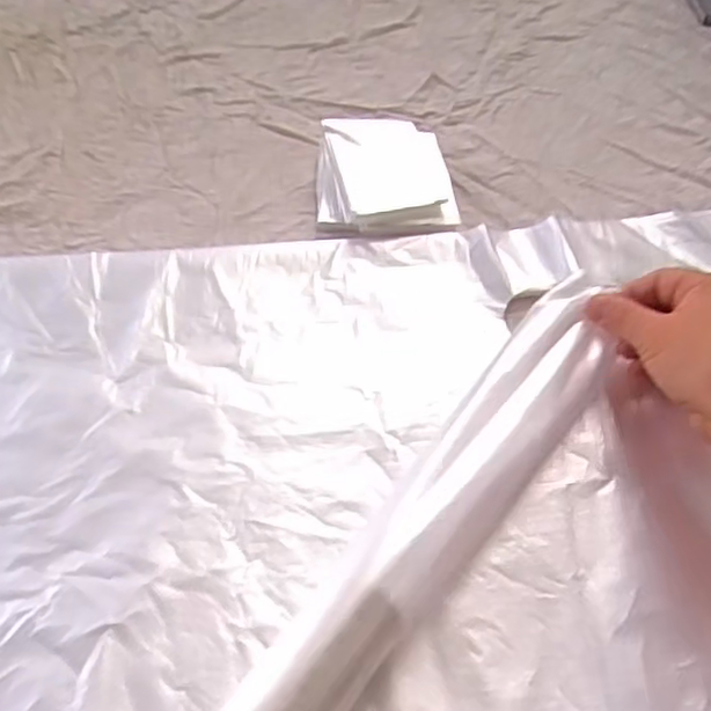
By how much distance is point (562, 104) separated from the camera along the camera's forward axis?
57.4 centimetres

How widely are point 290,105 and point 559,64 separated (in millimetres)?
220

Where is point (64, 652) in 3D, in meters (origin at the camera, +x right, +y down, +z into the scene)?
(-0.128, 0.131, 0.330)

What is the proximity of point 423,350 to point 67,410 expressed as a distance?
0.20 metres

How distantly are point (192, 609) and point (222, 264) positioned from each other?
208 mm

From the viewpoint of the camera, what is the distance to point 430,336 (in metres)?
0.44

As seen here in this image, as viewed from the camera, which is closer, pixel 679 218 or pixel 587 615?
pixel 587 615

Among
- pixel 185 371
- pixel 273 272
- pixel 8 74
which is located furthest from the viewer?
pixel 8 74

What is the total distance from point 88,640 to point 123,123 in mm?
370

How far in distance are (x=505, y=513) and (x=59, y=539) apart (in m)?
0.22

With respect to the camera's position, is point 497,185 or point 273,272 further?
point 497,185

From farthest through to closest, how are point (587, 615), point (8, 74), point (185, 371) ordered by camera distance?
point (8, 74) > point (185, 371) > point (587, 615)

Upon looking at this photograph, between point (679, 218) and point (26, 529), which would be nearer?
point (26, 529)

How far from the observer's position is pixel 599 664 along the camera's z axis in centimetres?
33.5

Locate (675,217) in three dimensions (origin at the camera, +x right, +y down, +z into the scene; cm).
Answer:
(21.0, -9.1, 49.2)

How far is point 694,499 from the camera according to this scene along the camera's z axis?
1.235 ft

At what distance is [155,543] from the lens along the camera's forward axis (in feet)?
1.18

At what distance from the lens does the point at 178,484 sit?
1.237 feet

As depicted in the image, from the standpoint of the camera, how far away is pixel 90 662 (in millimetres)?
329

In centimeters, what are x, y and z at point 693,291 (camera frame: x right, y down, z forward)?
(17.2, -3.3, 38.2)

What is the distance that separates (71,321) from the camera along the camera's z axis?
43.2cm

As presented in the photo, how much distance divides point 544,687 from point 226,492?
0.570 feet

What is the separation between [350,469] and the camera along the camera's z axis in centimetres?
39.0
